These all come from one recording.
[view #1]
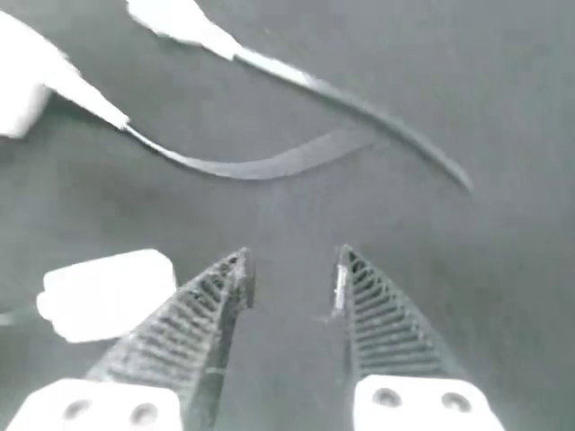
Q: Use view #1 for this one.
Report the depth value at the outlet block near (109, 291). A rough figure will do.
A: 18 centimetres
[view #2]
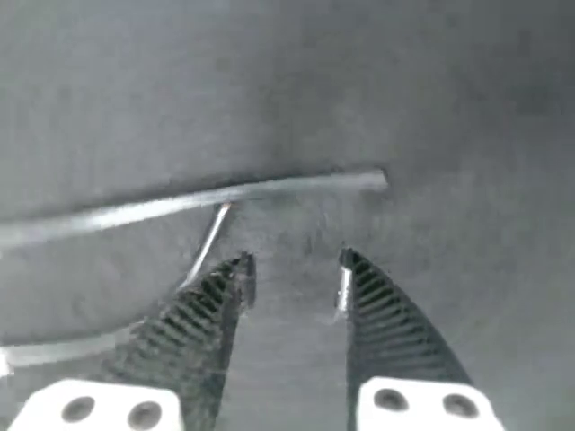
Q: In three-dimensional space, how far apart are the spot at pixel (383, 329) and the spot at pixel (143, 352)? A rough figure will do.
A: 5 centimetres
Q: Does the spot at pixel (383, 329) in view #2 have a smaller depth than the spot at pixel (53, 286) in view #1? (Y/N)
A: Y
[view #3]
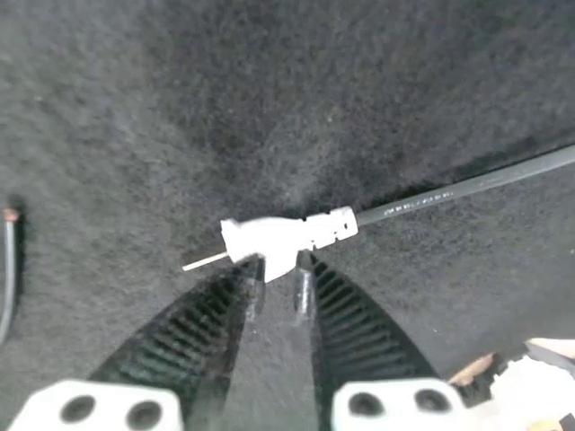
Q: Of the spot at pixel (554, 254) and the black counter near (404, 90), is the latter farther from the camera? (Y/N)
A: N
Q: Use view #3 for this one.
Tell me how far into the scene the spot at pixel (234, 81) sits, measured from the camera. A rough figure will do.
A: 8 centimetres
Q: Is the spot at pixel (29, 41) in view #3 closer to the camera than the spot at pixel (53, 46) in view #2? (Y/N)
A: Y
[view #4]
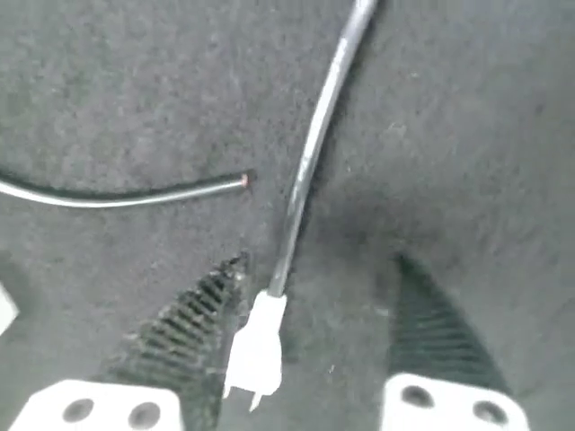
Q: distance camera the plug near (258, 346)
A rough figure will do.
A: 15 centimetres
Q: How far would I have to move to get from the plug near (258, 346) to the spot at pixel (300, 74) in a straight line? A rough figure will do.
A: 10 centimetres
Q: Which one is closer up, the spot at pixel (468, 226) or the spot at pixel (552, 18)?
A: the spot at pixel (552, 18)
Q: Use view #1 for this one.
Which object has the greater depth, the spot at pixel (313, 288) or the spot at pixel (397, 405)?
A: the spot at pixel (313, 288)
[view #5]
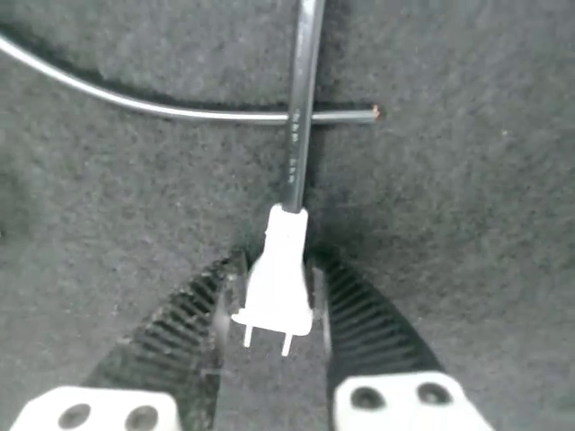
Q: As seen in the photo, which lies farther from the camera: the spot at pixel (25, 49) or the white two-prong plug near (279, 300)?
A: the white two-prong plug near (279, 300)
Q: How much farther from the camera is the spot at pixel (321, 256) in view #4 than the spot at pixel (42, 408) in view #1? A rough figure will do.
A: 7 centimetres
